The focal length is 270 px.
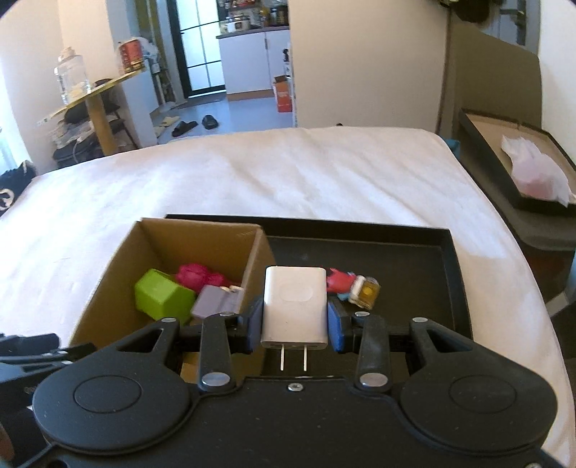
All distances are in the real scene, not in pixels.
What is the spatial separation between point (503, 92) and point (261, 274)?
834 mm

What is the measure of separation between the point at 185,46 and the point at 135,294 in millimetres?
3241

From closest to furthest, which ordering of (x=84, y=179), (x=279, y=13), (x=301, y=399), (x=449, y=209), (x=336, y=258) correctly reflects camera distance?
(x=301, y=399) → (x=336, y=258) → (x=449, y=209) → (x=84, y=179) → (x=279, y=13)

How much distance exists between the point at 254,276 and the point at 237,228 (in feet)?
0.171

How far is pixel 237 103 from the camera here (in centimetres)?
231.4

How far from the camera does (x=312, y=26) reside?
41.85 inches

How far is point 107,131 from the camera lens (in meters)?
0.853

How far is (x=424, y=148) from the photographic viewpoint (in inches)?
20.40

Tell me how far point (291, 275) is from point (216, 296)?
13.0 centimetres

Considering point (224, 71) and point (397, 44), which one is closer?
point (397, 44)

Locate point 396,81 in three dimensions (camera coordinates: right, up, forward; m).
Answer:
(0.560, 0.874, 1.236)

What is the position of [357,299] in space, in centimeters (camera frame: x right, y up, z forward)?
(6.1, -6.1, 26.0)

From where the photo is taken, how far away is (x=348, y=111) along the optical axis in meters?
1.402

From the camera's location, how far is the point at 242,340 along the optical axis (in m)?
0.089

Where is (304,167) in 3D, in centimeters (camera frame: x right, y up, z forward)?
(1.5, 13.3, 49.4)

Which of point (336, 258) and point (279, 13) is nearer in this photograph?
point (336, 258)

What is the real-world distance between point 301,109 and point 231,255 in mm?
1372

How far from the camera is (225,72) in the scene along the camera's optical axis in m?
2.200

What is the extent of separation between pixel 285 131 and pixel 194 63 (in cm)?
278.6

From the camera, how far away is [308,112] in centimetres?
142.2

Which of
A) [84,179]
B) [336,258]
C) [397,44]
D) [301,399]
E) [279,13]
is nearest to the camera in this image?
[301,399]

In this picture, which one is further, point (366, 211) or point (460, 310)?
point (366, 211)

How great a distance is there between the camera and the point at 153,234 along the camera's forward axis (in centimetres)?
26.0
